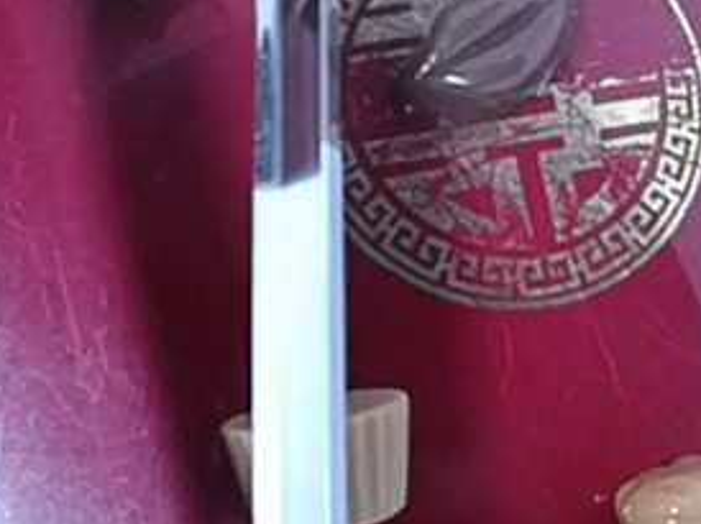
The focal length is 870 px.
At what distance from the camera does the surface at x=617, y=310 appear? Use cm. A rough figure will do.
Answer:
13 centimeters
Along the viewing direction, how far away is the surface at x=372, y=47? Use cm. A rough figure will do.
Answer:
13 centimeters
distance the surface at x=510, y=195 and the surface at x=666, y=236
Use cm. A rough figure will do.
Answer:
3 centimeters
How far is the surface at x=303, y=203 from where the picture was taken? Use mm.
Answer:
102 millimeters
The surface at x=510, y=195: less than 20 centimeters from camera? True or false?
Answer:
True
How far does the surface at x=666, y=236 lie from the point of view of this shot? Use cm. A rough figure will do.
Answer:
13 centimeters
